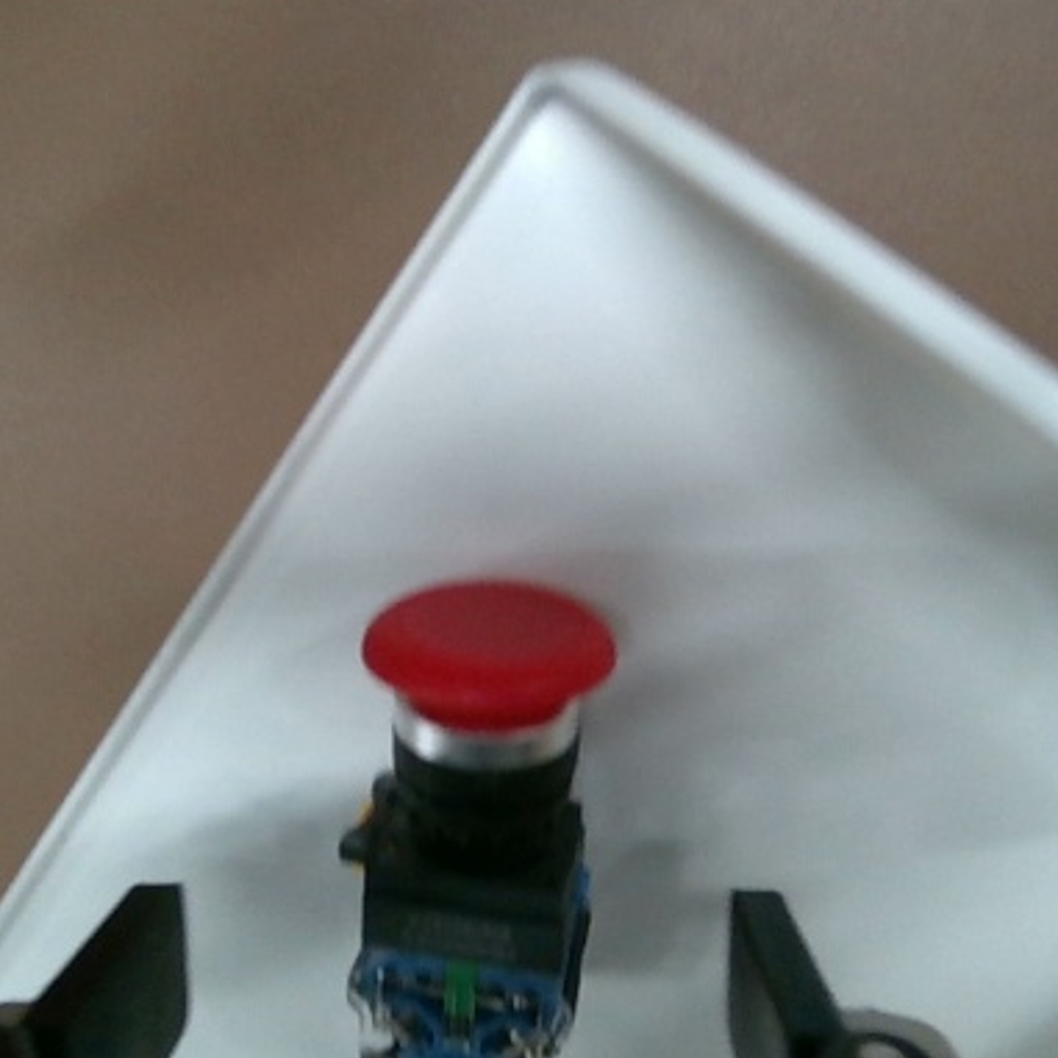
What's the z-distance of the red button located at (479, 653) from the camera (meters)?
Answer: ~0.168 meters
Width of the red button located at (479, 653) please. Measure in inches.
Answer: ~1.6 inches
